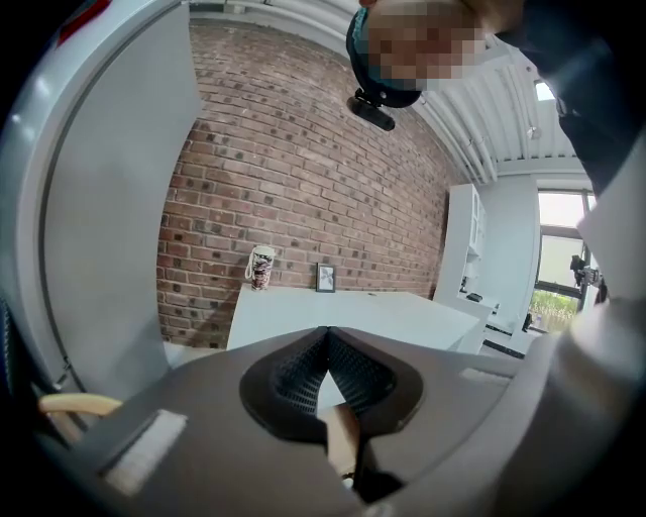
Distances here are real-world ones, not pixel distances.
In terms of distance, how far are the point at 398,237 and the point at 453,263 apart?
73.9 cm

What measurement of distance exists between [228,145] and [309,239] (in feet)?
1.90

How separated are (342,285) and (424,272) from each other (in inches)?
36.00

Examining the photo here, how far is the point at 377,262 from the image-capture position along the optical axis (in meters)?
0.97

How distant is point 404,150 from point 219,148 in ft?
4.01

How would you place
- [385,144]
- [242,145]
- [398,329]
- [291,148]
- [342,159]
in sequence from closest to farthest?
[398,329] < [242,145] < [291,148] < [342,159] < [385,144]

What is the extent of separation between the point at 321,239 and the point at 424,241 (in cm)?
99.4

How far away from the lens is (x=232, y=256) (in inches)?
23.87

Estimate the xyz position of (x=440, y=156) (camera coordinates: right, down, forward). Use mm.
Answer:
(1256, -1078, 1244)

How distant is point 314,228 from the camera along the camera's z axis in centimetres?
75.4

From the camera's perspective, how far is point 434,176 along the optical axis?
119.9 cm

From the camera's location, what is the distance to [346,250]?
0.86 m

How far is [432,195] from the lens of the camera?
1199 mm

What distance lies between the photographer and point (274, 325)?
1.222 ft

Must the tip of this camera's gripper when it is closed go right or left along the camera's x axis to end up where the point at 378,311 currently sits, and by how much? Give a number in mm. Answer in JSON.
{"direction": "right", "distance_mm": 223}

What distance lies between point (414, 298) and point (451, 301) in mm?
616

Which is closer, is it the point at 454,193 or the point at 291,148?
the point at 291,148

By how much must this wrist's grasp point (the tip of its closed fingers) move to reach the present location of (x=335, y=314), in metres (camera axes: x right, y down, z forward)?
(0.031, 0.157, 0.411)

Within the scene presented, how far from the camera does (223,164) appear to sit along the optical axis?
0.53 metres

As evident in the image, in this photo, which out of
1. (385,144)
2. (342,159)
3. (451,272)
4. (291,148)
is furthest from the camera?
(451,272)

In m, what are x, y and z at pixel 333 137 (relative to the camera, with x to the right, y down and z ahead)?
(0.049, -0.649, 0.721)

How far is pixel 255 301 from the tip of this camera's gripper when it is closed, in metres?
0.46

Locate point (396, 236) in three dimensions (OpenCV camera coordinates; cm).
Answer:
(50.9, -13.2, 102.6)

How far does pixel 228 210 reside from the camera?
572mm

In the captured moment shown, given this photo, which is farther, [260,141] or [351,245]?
[351,245]

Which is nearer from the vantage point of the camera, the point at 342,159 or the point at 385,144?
the point at 342,159

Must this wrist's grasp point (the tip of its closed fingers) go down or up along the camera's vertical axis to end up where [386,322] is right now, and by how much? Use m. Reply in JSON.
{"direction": "down", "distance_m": 0.197}
